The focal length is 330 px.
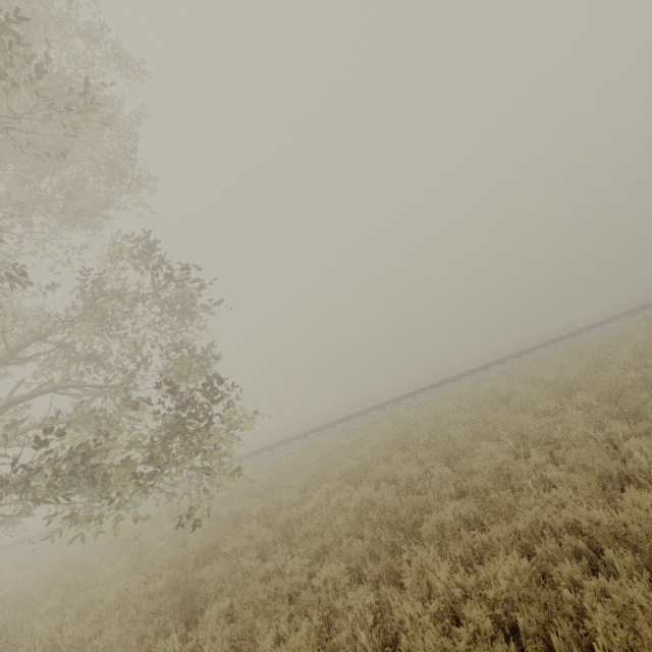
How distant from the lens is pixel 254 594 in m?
4.88

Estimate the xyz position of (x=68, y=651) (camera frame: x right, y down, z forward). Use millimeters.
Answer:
(-4676, 5917, 5926)

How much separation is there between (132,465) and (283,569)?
3933mm

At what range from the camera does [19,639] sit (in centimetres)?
621

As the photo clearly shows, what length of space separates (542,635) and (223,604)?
4.73 m

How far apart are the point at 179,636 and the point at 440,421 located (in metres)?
10.9

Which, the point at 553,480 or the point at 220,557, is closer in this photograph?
the point at 553,480

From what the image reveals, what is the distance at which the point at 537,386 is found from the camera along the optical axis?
13102mm

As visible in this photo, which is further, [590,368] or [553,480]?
[590,368]

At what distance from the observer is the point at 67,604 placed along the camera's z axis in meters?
8.48

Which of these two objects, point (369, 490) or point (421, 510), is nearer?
point (421, 510)

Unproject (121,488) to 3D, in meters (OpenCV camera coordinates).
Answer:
(-4.01, 3.19, 6.41)

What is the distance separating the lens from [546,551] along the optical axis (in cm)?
402

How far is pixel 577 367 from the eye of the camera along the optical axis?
39.9 ft

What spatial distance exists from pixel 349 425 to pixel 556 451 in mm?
14114

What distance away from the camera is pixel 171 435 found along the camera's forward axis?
7602mm

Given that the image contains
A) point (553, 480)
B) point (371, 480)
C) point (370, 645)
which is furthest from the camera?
point (371, 480)

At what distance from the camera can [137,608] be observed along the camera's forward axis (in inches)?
273

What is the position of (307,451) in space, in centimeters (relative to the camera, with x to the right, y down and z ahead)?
(-98, 657, 1703)

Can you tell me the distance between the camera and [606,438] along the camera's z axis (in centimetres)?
674

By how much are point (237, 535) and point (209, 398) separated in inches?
140

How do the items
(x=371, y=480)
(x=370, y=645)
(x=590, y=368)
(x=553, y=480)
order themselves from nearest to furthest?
(x=370, y=645), (x=553, y=480), (x=371, y=480), (x=590, y=368)
